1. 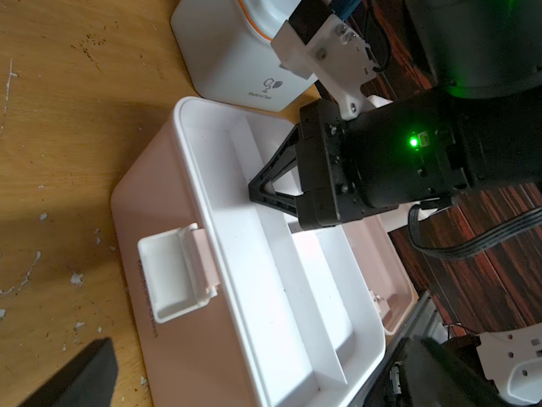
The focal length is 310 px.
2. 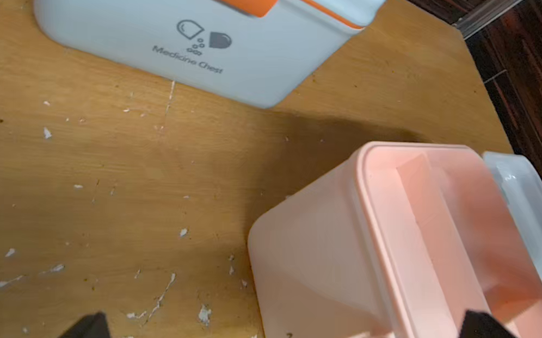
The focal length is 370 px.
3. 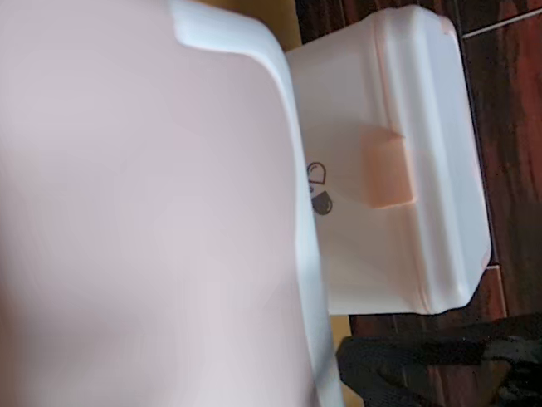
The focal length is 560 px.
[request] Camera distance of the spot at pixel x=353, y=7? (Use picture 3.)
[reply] about 0.703 meters
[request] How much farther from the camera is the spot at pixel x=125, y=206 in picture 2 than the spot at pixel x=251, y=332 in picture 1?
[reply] 0.045 meters
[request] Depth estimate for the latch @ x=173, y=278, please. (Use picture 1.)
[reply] about 0.173 meters
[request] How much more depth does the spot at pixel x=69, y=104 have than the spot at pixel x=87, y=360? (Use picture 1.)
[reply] about 0.207 meters
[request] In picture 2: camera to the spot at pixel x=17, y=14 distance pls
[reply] about 0.252 meters
